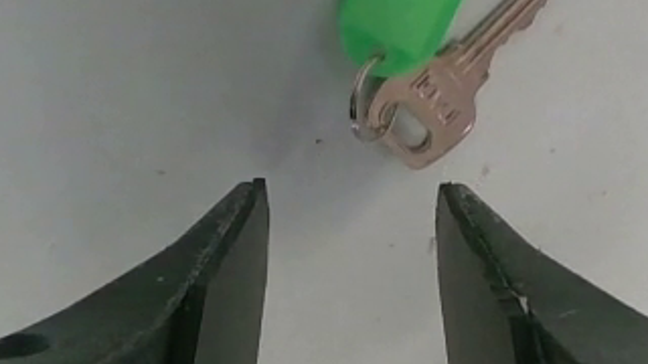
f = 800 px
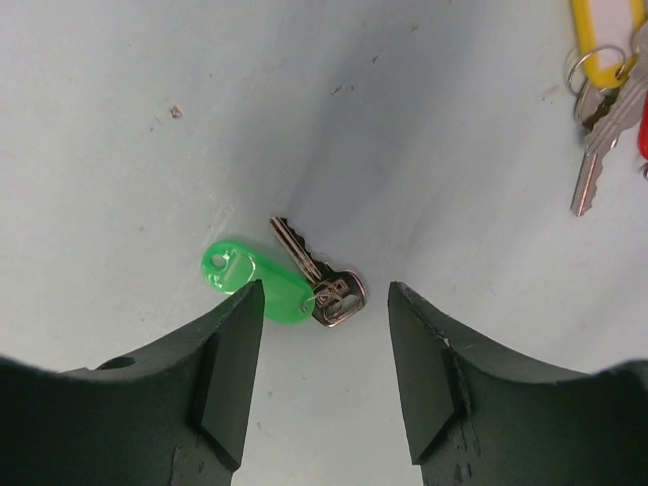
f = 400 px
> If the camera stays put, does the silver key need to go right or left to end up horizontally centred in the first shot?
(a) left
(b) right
a
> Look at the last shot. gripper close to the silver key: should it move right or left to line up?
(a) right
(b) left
a
